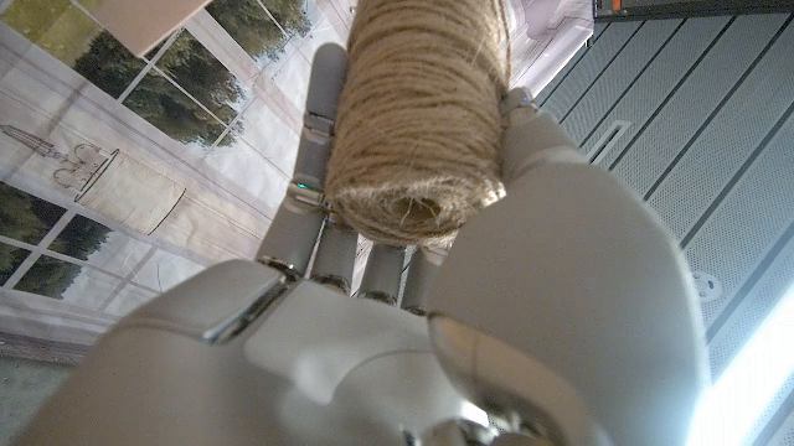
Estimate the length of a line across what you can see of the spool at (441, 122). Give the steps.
True size ~ 5.8 cm
Endpoints: (336, 117), (502, 125)
Apparent size = sqrt((502 - 336)**2 + (125 - 117)**2) = 166 px
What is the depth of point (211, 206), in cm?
57.4
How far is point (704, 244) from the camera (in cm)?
105.8
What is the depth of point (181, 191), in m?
0.535
